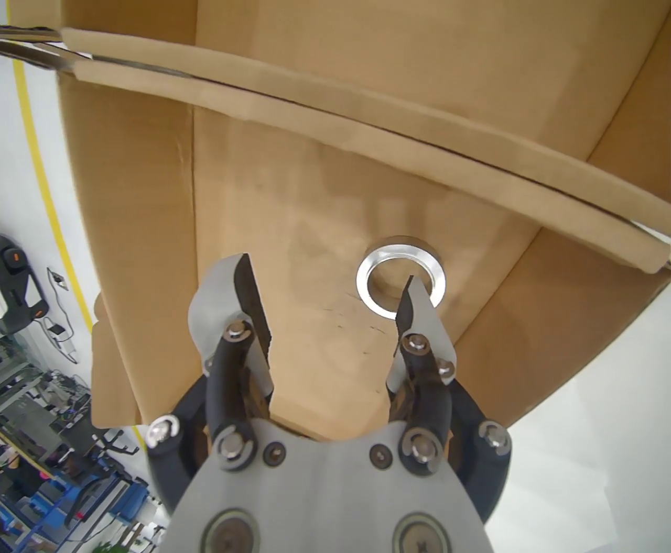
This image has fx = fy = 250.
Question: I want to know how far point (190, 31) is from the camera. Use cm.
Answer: Around 12.1 centimeters.

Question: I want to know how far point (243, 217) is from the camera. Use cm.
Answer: Around 16.7 centimeters.

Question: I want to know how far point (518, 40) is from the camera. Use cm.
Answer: Around 9.1 centimeters.

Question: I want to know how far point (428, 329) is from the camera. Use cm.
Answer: Around 9.6 centimeters.

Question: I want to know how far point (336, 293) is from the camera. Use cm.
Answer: Around 17.2 centimeters.

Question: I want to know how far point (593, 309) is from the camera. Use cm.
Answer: Around 8.2 centimeters.

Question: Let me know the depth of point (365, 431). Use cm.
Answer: Maybe 24.0 centimeters.

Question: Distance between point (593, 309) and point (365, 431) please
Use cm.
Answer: About 21.7 centimeters apart.

